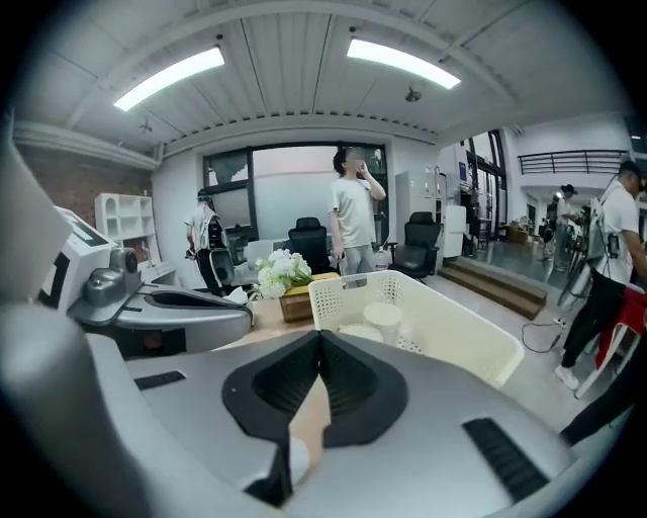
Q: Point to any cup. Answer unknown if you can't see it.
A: column 382, row 322
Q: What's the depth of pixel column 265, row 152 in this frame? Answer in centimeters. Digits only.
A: 241
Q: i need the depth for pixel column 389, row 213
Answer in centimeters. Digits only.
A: 284
